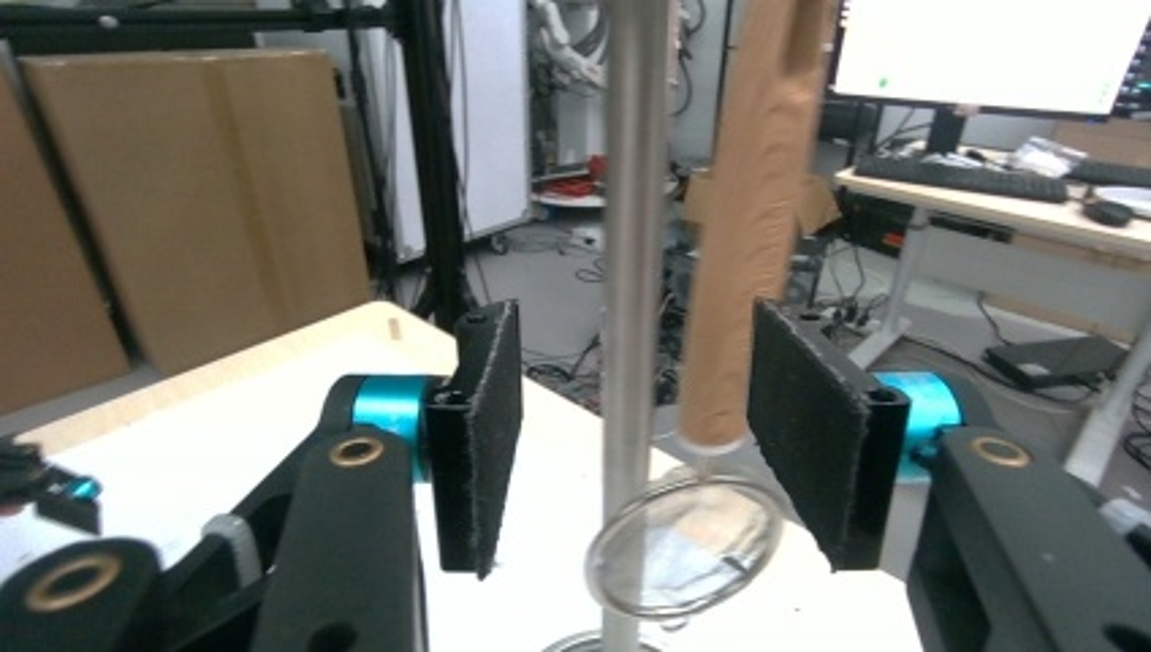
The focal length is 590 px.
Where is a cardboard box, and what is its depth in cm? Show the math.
Pixel: (196, 134)
Edges: (87, 221), (341, 125)
Size in pixels = sqrt((341 - 87)^2 + (221 - 125)^2) = 272 px
True size ≈ 75.6 cm
Distance from the camera = focal length * true size / size in pixels = 590 * 75.6 / 272 = 164.0 cm
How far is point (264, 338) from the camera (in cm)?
196.7
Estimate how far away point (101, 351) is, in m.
1.705
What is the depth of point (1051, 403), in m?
1.691
